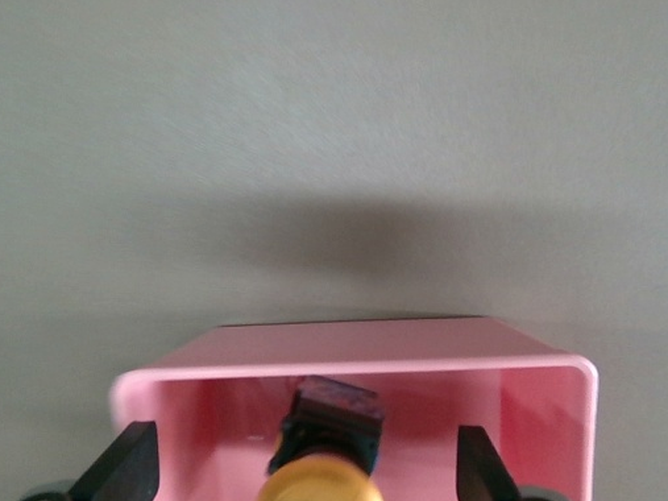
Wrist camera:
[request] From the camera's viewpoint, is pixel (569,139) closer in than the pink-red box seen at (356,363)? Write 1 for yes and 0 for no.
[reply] 0
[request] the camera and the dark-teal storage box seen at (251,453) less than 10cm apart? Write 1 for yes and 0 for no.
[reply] dark-teal storage box not found
